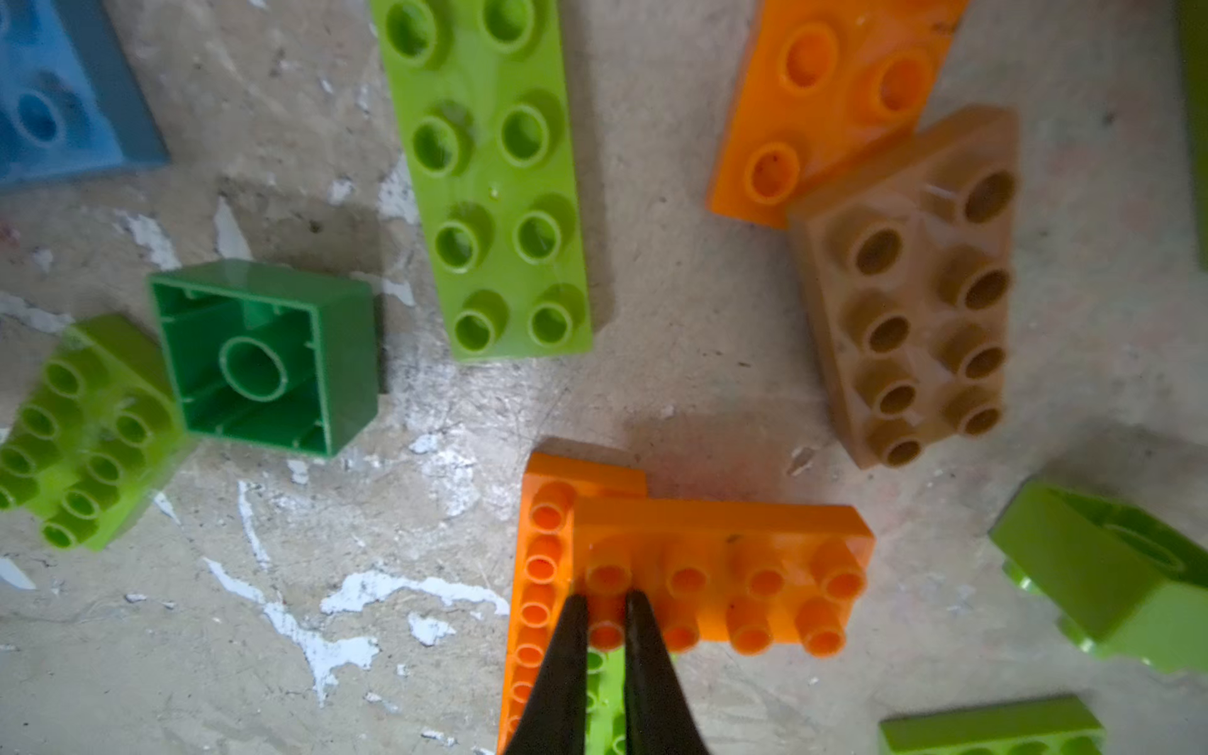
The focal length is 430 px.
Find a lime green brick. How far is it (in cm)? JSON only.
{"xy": [472, 56], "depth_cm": 7.3}
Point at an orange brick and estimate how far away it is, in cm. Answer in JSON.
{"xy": [845, 61], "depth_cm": 7.0}
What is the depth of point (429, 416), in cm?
11.2
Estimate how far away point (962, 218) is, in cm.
6.4
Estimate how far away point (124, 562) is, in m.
0.14
